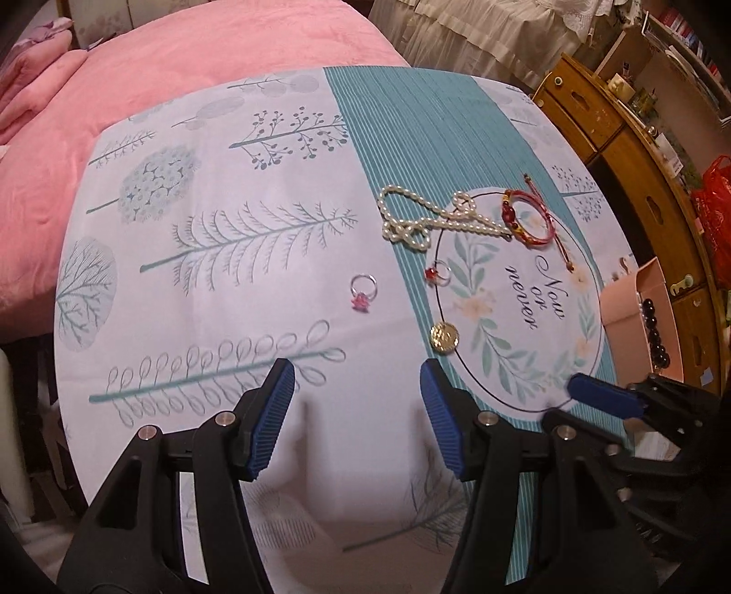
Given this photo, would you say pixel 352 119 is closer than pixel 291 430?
No

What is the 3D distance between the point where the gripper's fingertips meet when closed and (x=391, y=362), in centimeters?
4.1

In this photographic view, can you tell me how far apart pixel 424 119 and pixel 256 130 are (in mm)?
170

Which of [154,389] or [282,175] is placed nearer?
[154,389]

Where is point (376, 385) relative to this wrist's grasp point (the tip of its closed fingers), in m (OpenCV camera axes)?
(0.011, 0.023, 0.028)

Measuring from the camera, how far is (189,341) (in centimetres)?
15.0

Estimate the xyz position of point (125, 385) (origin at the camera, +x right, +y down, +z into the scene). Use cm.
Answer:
(-15.6, 6.6, 13.1)

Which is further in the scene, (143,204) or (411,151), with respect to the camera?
(411,151)

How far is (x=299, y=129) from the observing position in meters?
0.222

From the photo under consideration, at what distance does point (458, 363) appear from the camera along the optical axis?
170 mm

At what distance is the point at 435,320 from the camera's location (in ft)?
0.583

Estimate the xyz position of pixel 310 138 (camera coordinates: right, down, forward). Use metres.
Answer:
(-0.041, -0.130, 0.218)

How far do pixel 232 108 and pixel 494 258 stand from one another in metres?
0.288

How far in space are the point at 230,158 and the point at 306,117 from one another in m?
0.084

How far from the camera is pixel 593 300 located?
0.208 m

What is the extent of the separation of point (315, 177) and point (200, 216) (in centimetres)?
9.3

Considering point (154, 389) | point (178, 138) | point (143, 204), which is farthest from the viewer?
point (178, 138)

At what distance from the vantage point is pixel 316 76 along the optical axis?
0.261 meters

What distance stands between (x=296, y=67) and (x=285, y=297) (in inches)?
22.36

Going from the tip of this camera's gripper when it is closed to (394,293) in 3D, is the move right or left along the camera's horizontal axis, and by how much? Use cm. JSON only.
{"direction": "right", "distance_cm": 2.3}

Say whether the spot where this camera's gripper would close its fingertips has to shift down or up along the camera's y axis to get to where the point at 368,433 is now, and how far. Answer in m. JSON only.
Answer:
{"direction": "down", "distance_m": 0.050}

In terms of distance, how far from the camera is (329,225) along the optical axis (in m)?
0.191

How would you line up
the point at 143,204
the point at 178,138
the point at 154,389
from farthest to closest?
the point at 178,138, the point at 143,204, the point at 154,389

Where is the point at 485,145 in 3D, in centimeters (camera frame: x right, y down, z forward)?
(13.7, -15.3, 25.4)

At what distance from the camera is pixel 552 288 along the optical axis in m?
0.203

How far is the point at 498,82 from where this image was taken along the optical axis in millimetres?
339

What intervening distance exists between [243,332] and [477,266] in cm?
16.9
